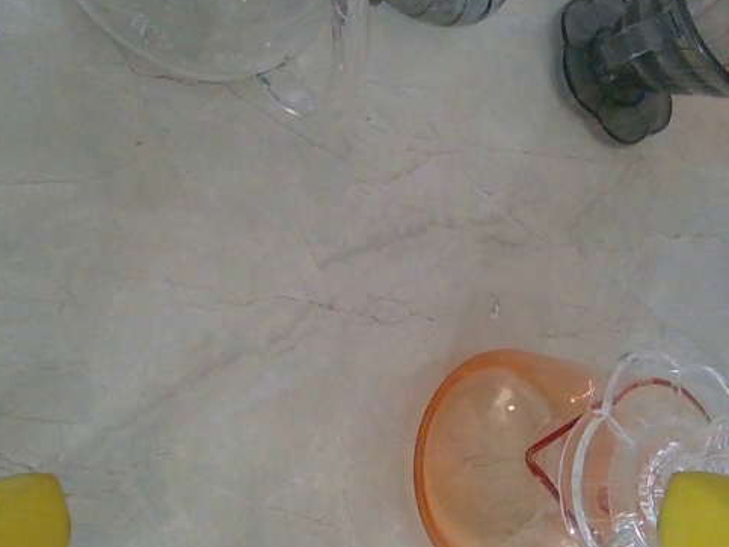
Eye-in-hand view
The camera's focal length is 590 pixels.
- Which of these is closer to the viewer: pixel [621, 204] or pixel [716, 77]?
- pixel [716, 77]
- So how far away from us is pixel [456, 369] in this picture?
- 27.2 cm
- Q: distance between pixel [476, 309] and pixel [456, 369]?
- 3.3 cm
